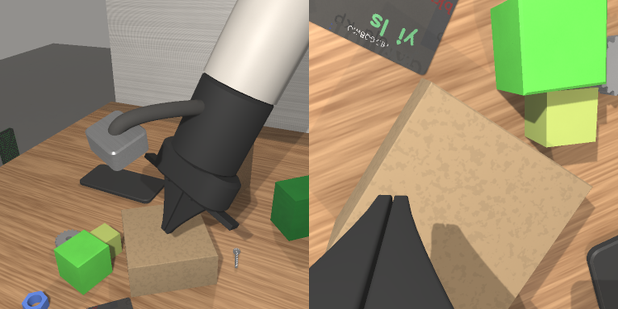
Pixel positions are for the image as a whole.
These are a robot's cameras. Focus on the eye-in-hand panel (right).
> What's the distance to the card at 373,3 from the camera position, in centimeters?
19.0
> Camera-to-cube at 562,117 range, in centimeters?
19.8
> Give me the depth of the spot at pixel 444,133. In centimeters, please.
16.9
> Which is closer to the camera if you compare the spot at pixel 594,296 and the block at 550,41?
block at 550,41
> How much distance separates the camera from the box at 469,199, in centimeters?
18.2
